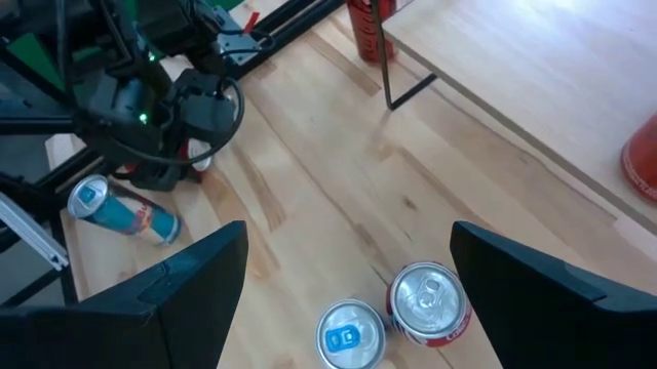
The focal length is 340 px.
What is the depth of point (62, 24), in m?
0.281
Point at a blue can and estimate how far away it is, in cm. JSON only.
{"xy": [104, 204], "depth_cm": 37.0}
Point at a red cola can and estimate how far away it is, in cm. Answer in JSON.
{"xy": [365, 40], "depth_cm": 48.0}
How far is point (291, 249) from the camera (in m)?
0.428
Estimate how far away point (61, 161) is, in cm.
61.4
